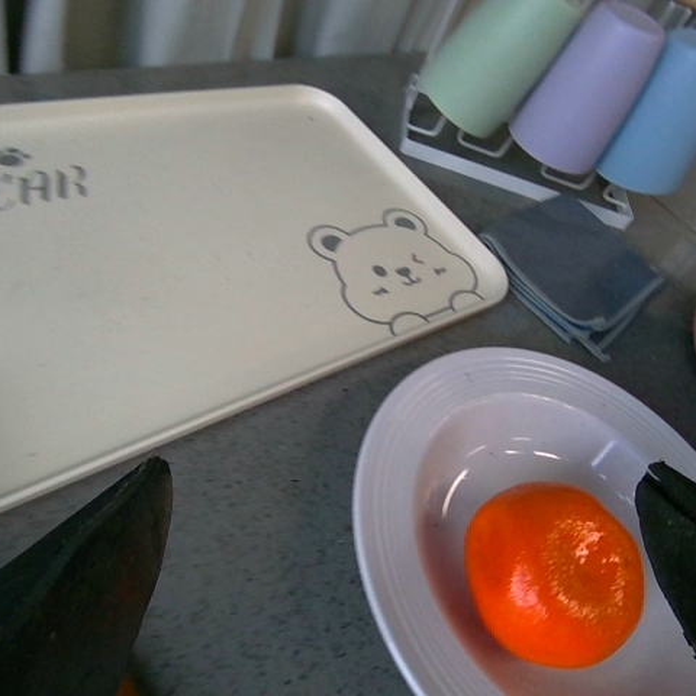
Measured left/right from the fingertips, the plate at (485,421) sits 6cm right.
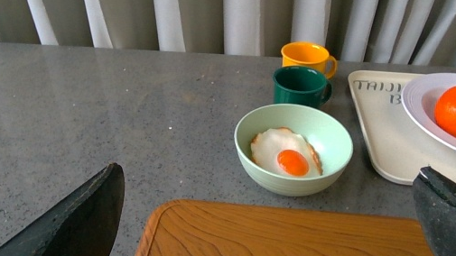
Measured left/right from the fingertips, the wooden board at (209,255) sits 3cm left.
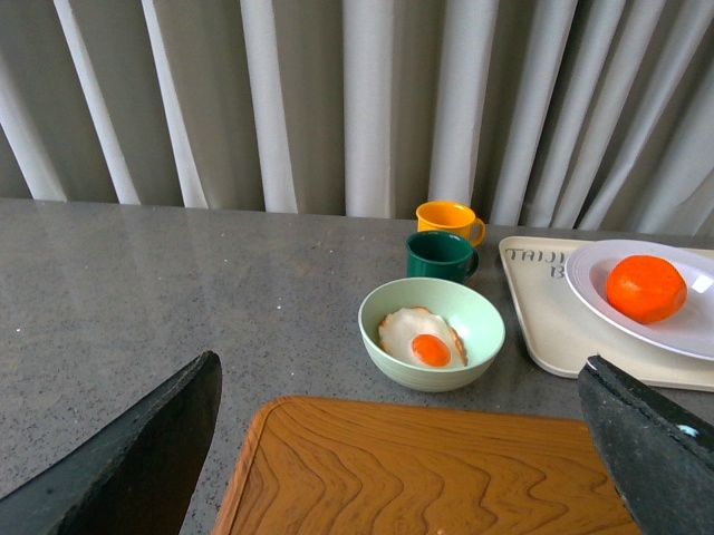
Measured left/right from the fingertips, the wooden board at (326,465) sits 3cm left.
